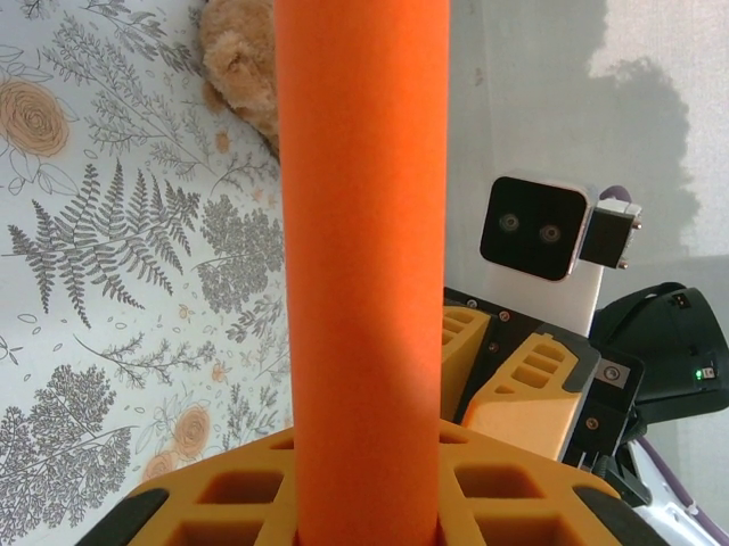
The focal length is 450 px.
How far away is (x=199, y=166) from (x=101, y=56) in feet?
0.35

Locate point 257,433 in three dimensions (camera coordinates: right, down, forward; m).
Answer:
(-0.098, 0.156, 0.432)

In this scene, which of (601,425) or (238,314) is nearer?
(601,425)

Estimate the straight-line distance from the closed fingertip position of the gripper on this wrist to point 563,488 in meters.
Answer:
0.04

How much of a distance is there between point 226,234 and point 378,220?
1.238ft

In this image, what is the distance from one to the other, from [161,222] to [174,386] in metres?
0.12

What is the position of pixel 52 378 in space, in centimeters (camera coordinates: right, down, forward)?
(-16.9, 5.8, 24.4)

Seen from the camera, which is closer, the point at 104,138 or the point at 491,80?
the point at 104,138

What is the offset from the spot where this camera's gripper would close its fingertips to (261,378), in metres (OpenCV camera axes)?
(-0.099, 0.069, 0.351)

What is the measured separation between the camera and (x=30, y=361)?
0.23 meters

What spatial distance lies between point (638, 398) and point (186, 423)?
1.002 ft

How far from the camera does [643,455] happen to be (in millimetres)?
324

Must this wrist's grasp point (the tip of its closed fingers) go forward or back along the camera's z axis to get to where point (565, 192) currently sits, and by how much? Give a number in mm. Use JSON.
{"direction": "forward", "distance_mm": 91}

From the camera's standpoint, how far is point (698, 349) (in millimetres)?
227

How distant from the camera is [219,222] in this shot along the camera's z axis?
0.39 meters

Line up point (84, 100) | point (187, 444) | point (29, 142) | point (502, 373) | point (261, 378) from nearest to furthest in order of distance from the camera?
1. point (502, 373)
2. point (29, 142)
3. point (84, 100)
4. point (187, 444)
5. point (261, 378)

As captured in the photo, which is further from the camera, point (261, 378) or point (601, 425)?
point (261, 378)

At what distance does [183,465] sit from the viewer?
13.21 inches

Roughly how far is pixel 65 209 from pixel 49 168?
24mm

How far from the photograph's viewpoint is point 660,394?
9.41 inches

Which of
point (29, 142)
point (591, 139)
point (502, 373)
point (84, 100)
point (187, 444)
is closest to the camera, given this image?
point (502, 373)

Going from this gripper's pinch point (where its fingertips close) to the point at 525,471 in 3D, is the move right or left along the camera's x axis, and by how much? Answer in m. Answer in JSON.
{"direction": "right", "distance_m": 0.024}

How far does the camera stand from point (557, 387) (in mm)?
140

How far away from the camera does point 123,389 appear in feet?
0.94

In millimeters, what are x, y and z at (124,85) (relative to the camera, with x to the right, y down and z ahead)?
(-161, -128, 304)

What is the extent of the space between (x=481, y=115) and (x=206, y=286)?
0.50m

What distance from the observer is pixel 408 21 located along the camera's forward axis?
0.143 ft
